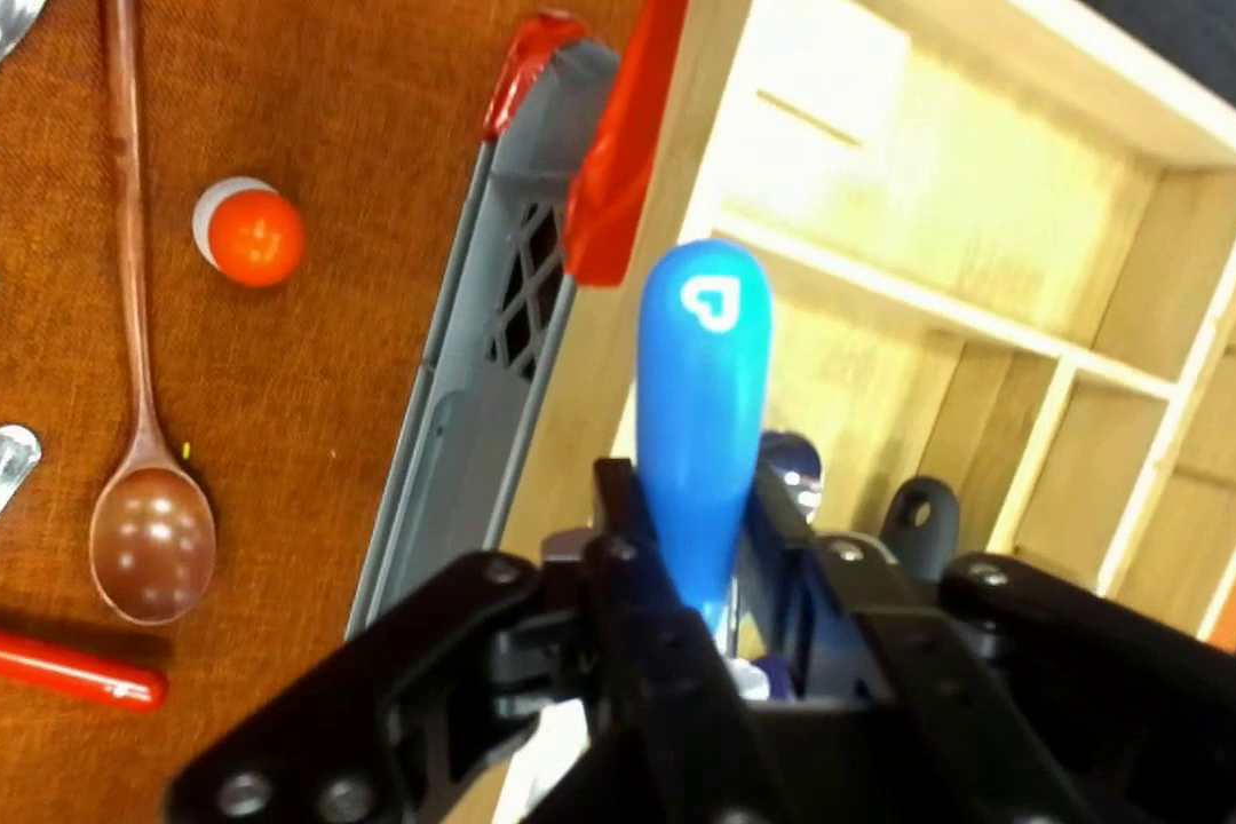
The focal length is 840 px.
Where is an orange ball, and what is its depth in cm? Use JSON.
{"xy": [258, 236], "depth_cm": 26.7}
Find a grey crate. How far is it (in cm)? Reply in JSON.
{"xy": [492, 366], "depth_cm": 31.3}
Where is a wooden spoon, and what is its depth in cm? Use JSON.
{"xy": [151, 543], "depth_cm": 31.5}
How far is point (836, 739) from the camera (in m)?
0.091
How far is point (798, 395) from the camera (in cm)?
27.9
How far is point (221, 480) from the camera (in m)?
0.333
